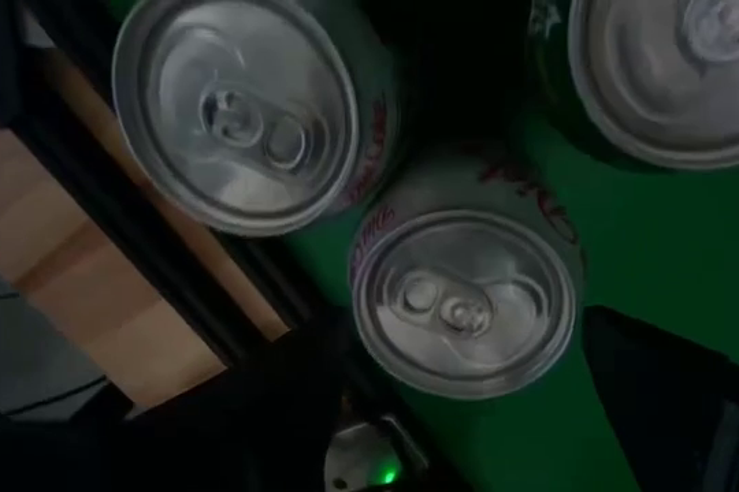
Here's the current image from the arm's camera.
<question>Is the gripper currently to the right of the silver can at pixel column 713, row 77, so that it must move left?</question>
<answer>no</answer>
